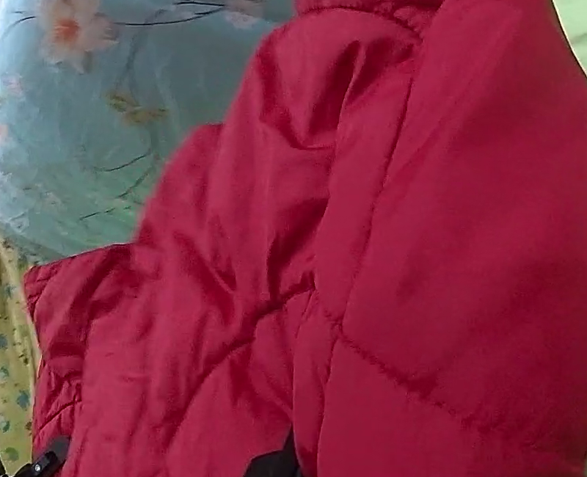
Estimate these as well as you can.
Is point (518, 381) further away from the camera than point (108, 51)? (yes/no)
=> no
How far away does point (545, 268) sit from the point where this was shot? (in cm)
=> By my estimate, point (545, 268) is 6.6 cm from the camera.
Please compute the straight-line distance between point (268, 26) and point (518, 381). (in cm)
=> A string stretched from point (268, 26) to point (518, 381) would measure 36.7 cm.
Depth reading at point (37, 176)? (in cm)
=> The camera is separated from point (37, 176) by 57.1 cm.
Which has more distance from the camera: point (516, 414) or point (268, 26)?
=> Given point (268, 26) and point (516, 414), the farther one from the lens is point (268, 26).
